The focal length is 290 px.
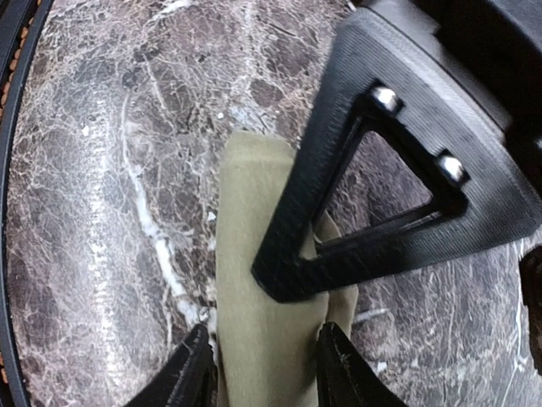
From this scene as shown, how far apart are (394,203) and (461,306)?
0.085 meters

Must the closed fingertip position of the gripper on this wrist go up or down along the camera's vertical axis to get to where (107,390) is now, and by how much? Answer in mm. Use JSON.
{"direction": "down", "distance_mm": 28}

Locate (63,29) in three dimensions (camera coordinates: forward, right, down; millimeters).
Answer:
(118, -114, -99)

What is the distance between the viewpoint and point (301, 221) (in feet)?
0.261

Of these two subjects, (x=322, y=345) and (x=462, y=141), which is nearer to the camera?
(x=462, y=141)

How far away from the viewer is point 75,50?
0.118m

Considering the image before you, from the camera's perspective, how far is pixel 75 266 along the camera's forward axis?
0.102 m

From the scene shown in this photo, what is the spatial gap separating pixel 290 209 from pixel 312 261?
0.016 meters

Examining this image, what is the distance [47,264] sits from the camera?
9.9 centimetres

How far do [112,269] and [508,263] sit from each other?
0.854ft

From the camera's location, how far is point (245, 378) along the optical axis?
0.080 metres

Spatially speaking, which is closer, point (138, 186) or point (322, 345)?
point (322, 345)

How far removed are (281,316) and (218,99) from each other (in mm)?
100

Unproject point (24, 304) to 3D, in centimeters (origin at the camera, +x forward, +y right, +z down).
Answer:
(9.2, -10.4, 4.4)

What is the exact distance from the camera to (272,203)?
3.47 inches

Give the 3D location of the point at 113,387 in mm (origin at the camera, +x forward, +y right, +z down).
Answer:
(96, -64, 78)

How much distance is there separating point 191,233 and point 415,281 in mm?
119

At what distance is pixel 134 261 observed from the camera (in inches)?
4.30

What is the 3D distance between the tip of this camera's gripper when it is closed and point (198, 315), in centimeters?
3.3

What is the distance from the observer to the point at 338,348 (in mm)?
75

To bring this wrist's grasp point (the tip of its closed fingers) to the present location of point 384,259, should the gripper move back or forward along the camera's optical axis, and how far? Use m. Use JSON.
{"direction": "back", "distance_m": 0.024}

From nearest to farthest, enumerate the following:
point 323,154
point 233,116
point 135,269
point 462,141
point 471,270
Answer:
1. point 462,141
2. point 323,154
3. point 135,269
4. point 233,116
5. point 471,270

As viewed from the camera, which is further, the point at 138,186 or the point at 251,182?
the point at 138,186

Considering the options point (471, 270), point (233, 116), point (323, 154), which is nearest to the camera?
point (323, 154)

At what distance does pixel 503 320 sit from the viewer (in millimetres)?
156

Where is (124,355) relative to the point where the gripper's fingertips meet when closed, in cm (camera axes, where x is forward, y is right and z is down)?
(0.6, -5.8, 1.1)

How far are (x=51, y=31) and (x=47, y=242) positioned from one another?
120 mm
